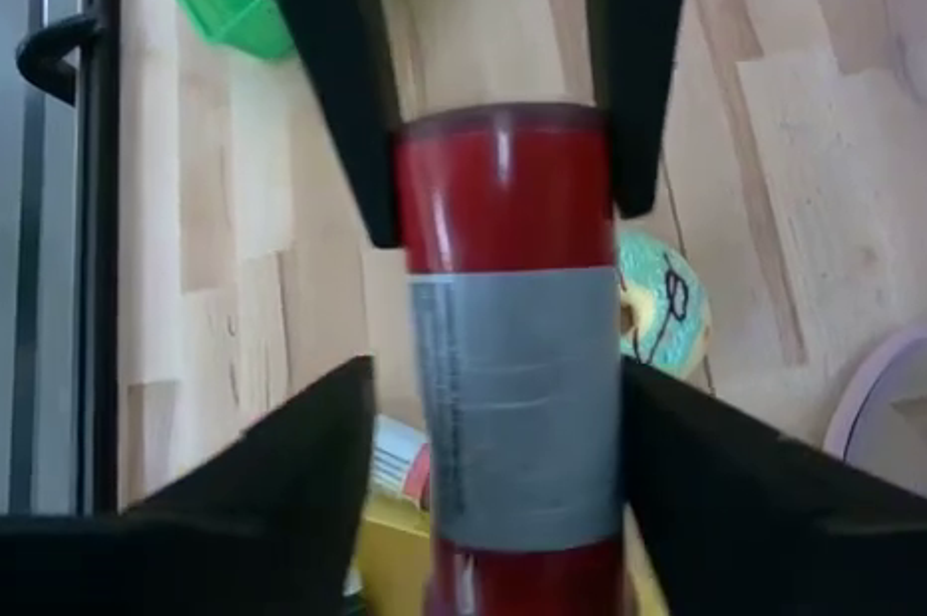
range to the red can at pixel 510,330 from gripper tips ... 28 mm
